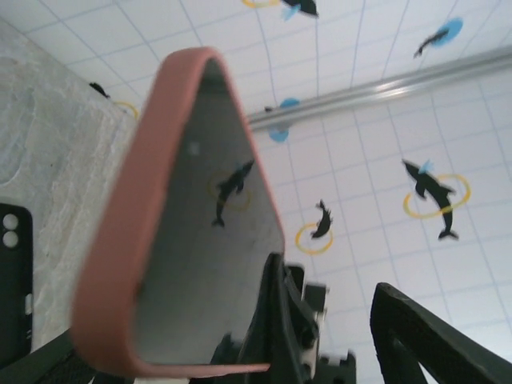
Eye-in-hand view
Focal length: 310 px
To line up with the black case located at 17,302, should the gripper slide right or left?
Left
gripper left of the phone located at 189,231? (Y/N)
N
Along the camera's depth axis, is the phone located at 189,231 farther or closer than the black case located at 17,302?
Closer
